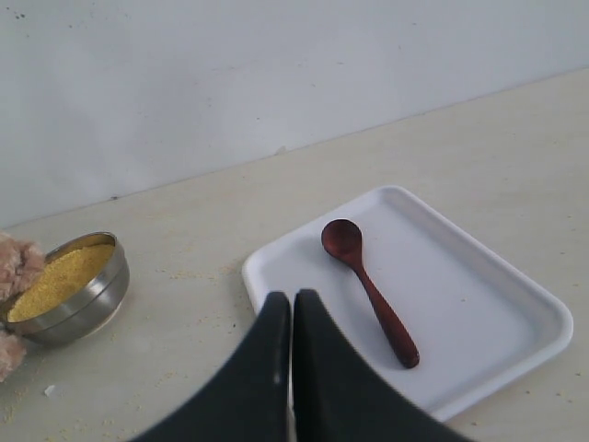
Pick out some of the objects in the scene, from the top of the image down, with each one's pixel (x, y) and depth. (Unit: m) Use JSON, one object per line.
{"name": "dark brown wooden spoon", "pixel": [341, 238], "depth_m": 0.450}
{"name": "metal bowl", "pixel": [90, 308], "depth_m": 0.469}
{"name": "white plastic tray", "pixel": [478, 324], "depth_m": 0.335}

